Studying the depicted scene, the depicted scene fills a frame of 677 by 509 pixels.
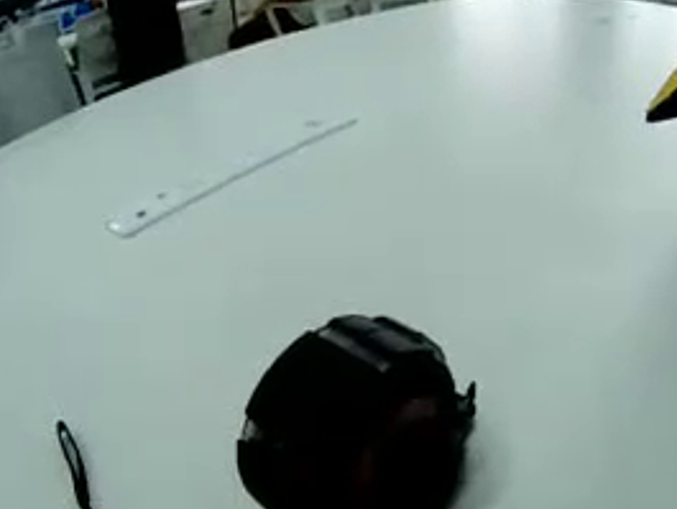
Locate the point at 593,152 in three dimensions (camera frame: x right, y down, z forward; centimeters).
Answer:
(24.4, -10.2, 47.8)

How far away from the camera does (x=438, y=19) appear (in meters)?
1.235

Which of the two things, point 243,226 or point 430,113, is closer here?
point 243,226

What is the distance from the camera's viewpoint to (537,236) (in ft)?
1.208

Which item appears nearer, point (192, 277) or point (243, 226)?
point (192, 277)

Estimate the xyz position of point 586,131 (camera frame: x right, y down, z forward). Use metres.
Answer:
(0.260, -0.135, 0.526)

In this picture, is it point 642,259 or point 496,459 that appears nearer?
point 496,459

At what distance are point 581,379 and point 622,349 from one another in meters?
0.035

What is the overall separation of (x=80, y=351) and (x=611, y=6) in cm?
167.9

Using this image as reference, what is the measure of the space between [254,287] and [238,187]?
170mm

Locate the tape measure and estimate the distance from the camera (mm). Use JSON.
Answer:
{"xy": [356, 438], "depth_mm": 160}

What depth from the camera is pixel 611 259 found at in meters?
0.332

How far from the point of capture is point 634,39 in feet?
3.101

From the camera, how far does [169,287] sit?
0.382m

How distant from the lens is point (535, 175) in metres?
0.450

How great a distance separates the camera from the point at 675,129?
0.517 meters

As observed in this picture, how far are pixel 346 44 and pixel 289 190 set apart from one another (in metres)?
0.659

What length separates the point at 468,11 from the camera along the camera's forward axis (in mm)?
1314
